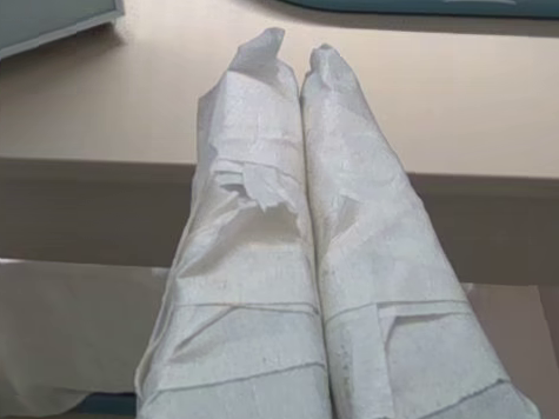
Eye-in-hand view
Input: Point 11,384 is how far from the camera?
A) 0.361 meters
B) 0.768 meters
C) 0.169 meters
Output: B
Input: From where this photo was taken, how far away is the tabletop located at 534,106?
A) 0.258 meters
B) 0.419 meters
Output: B
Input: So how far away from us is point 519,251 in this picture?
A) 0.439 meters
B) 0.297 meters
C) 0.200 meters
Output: A
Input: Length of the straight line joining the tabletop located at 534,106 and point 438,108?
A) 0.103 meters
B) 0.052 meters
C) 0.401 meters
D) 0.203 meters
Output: B
